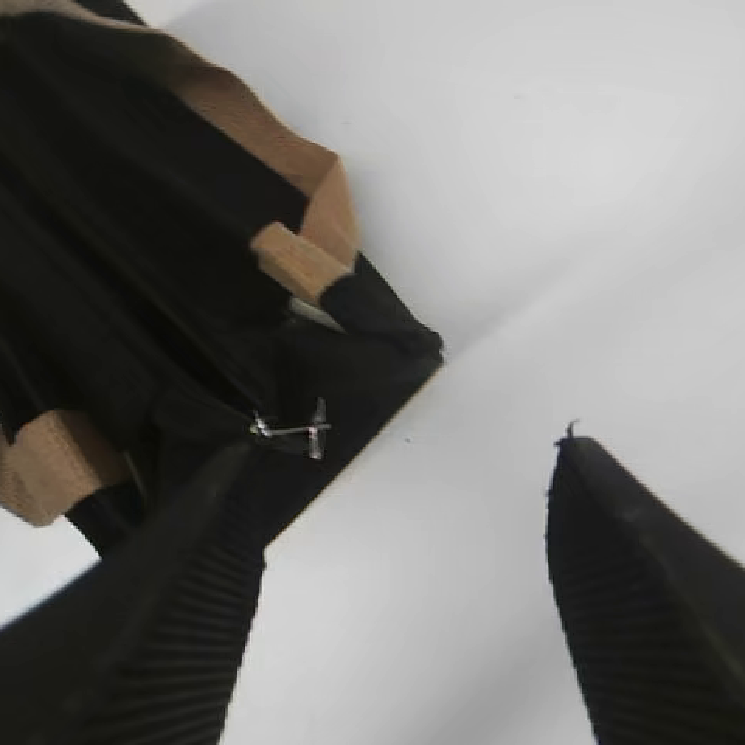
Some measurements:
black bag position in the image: <89, 250>
